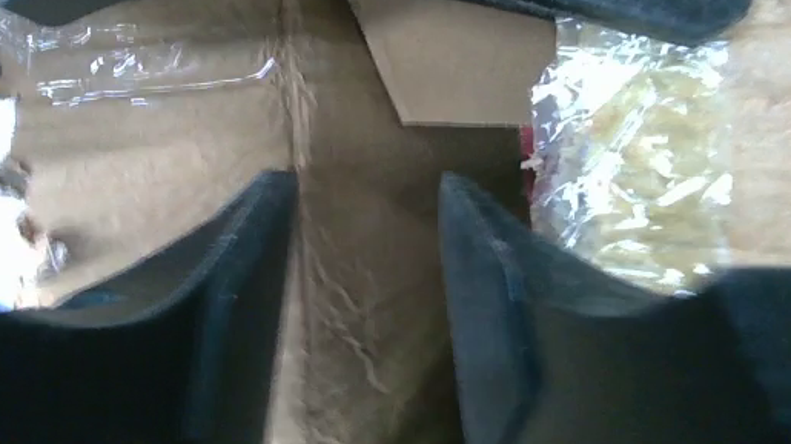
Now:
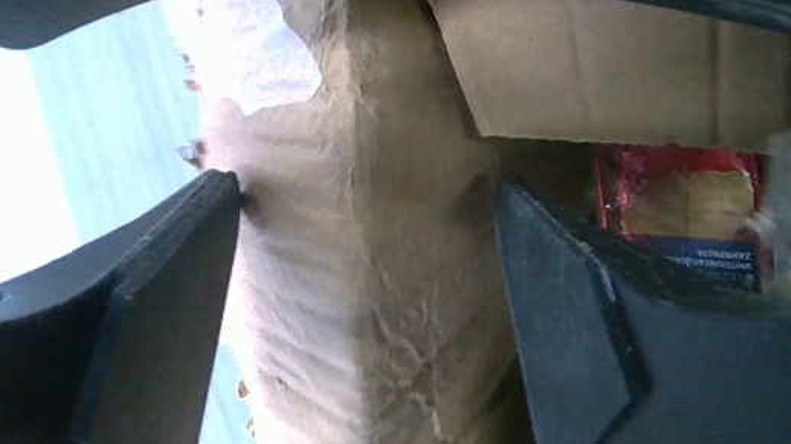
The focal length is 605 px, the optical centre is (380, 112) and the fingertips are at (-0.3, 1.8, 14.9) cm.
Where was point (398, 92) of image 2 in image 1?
[334, 83]
